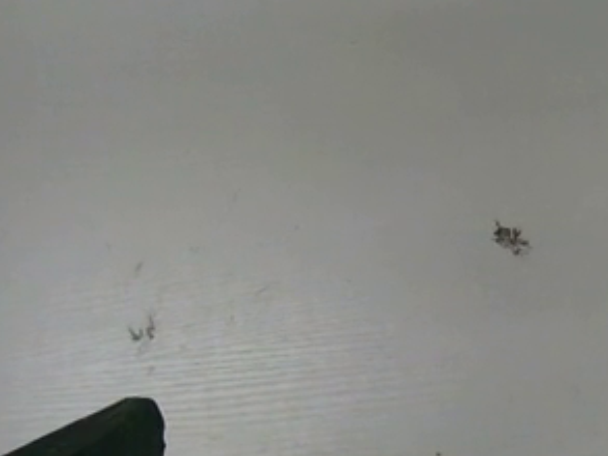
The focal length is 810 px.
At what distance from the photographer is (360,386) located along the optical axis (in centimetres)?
40.9

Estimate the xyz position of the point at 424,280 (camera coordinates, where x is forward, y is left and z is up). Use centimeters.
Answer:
(42.7, -6.4, -2.8)

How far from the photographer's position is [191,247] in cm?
44.7

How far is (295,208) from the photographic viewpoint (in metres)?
0.450

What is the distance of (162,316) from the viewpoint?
0.434 metres

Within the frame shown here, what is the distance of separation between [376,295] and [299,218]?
0.196 feet

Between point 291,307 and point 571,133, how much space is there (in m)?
0.185

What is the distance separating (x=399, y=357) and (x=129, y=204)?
0.551 feet

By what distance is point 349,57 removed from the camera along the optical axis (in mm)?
481

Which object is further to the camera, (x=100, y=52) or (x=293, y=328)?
(x=100, y=52)

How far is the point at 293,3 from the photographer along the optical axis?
49.8 centimetres

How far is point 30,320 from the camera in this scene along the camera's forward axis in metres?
0.440

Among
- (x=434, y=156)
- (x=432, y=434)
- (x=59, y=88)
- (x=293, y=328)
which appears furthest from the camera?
(x=59, y=88)

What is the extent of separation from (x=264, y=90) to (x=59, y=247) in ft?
0.462

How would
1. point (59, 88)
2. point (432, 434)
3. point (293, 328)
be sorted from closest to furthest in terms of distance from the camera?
point (432, 434) → point (293, 328) → point (59, 88)

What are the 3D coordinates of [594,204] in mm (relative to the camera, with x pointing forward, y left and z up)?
(434, -160, 14)

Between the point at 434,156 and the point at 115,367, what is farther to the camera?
the point at 434,156

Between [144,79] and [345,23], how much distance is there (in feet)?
0.389

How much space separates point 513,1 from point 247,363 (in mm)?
264

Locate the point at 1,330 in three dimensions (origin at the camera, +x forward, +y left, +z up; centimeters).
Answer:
(44.0, 15.3, -5.4)

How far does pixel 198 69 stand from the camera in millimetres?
487

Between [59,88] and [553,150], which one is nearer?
[553,150]

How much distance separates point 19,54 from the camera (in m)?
0.501
